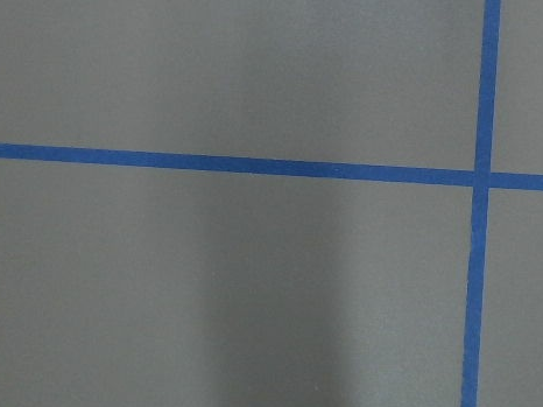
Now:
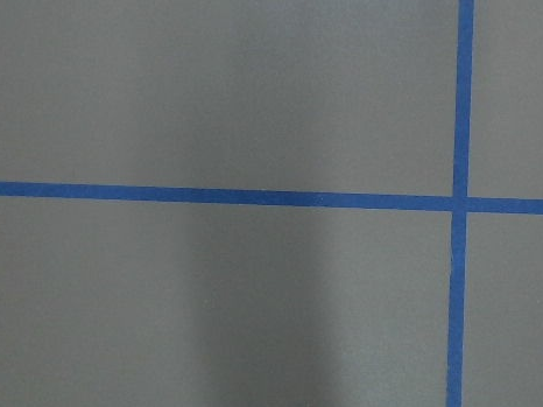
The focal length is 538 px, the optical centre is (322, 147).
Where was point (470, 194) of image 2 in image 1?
[493, 168]
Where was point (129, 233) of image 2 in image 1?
[135, 201]
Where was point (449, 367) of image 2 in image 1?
[465, 350]
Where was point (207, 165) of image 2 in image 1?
[217, 131]
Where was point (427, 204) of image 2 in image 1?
[447, 178]
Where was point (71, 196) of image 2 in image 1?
[76, 161]
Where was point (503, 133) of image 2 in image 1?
[531, 105]
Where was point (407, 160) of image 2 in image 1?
[427, 131]
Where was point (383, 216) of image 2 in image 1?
[401, 189]
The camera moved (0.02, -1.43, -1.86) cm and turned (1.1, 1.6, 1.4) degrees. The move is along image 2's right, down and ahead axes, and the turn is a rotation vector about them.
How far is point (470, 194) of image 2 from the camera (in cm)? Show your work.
Same point in image 1: (493, 168)
Lens distortion: small
With the camera's turn undone = (493, 168) rotated by (-1.1, -1.6, -1.4) degrees = (477, 174)
Shift in y = 174 - 194 = -20 px
Pixels from centre = 174 - 147 = 27 px
Depth = (focal length * move down - pixels from centre * move ahead) / shift = (538 * (-1.43) - 27 * (-1.86)) / (-20) = (-769.34 - (-50.22)) / (-20) = -719.12 / (-20) = 36.0 cm
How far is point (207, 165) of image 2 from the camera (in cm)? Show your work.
Same point in image 1: (217, 131)
Lens distortion: small
With the camera's turn undone = (217, 131) rotated by (-1.1, -1.6, -1.4) degrees = (201, 144)
Shift in y = 144 - 165 = -21 px
Pixels from centre = 144 - 147 = -3 px
Depth = (focal length * move down - pixels from centre * move ahead) / shift = (538 * (-1.43) - (-3) * (-1.86)) / (-21) = (-769.34 - 5.58) / (-21) = -774.92 / (-21) = 36.9 cm
